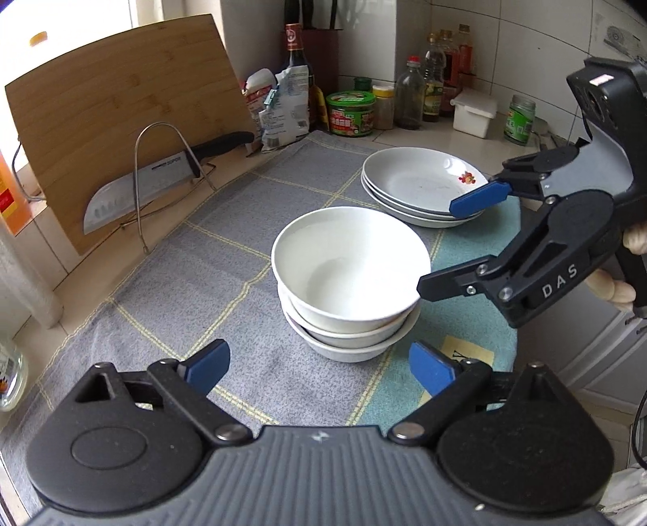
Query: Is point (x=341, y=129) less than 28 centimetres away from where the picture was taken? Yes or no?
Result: no
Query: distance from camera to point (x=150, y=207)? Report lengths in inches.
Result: Close to 16.6 inches.
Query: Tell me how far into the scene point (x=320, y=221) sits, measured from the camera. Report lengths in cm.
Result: 24.2 centimetres, roughly.
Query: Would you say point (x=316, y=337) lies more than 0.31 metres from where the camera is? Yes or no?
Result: no
